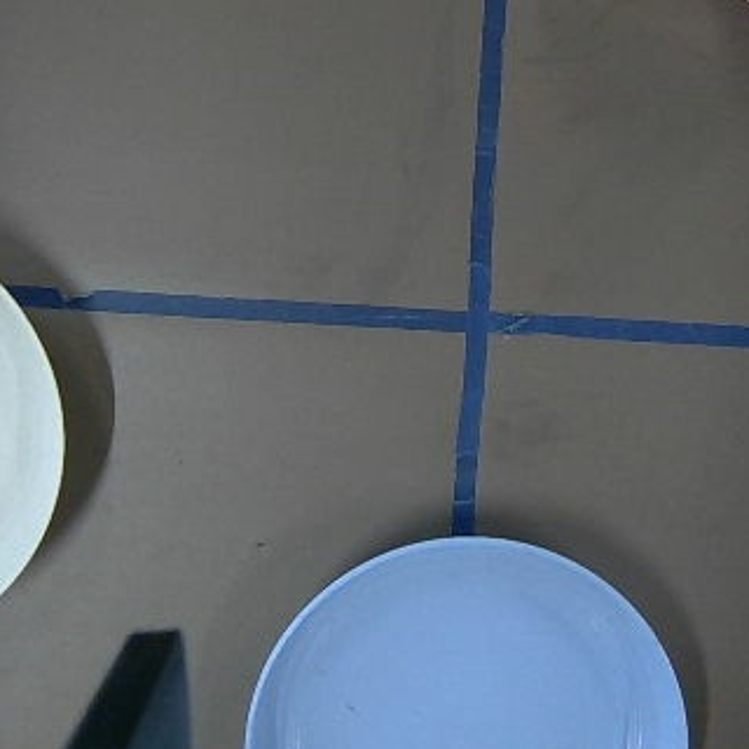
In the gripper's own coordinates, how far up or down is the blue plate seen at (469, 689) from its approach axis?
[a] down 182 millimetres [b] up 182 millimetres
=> [a]
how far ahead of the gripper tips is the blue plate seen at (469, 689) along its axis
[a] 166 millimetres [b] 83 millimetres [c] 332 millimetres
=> [c]
